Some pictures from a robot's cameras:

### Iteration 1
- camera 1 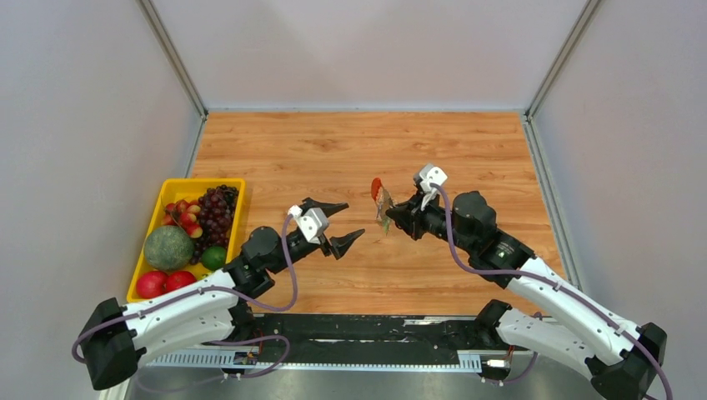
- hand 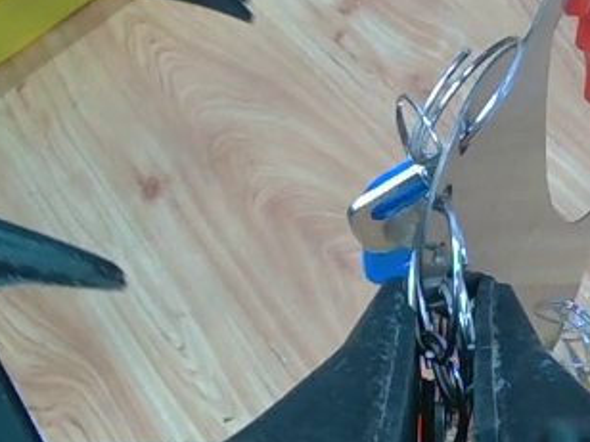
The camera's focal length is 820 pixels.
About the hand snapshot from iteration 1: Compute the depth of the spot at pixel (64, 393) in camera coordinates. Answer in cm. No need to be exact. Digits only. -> 45
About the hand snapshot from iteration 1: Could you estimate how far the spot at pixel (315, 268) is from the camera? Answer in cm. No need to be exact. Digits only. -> 43

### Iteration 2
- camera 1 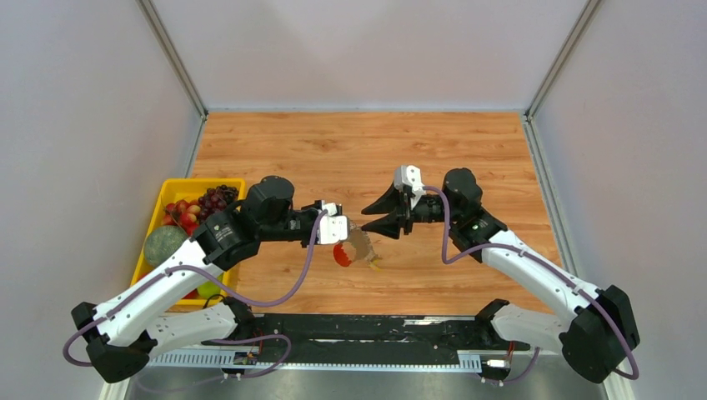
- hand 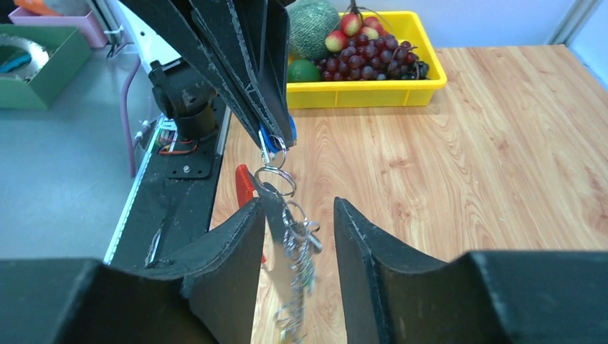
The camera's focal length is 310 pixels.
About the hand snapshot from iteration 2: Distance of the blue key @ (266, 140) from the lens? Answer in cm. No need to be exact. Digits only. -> 16
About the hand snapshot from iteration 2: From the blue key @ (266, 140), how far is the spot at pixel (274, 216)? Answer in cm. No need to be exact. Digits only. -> 4
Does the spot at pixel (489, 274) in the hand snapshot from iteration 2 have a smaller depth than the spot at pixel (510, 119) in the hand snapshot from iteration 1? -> Yes.
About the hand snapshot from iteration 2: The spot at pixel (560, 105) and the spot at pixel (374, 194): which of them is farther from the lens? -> spot at pixel (560, 105)
